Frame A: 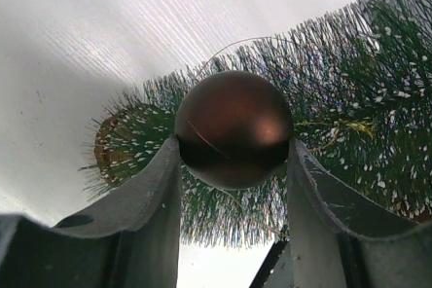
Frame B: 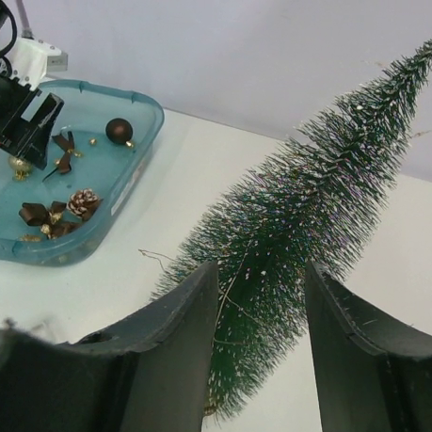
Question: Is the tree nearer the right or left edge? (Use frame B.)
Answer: Right.

